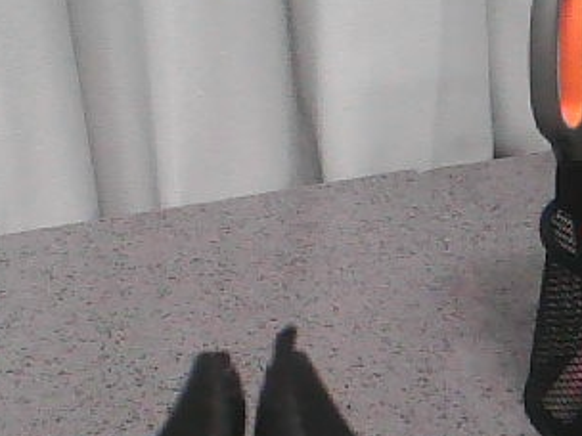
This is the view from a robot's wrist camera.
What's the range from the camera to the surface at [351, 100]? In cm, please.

62.5 centimetres

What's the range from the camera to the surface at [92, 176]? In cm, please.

59.2 centimetres

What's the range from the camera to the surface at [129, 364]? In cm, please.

47.6 centimetres

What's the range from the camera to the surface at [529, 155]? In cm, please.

68.2 centimetres

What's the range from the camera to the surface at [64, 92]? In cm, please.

54.7 centimetres

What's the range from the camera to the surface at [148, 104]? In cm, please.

58.7 centimetres

